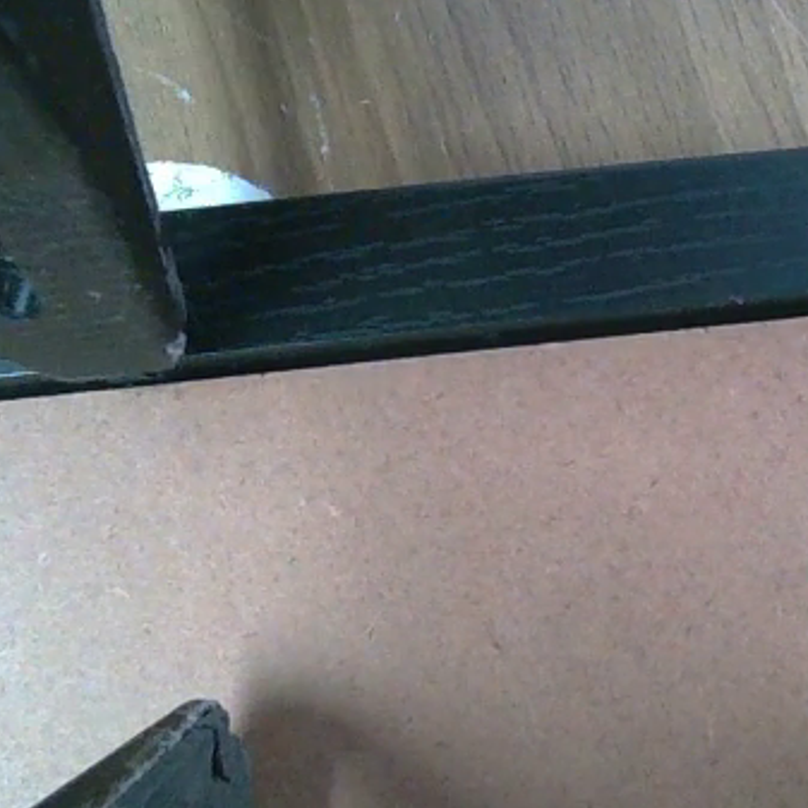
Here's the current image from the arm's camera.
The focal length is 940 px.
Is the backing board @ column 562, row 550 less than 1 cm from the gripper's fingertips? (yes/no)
no
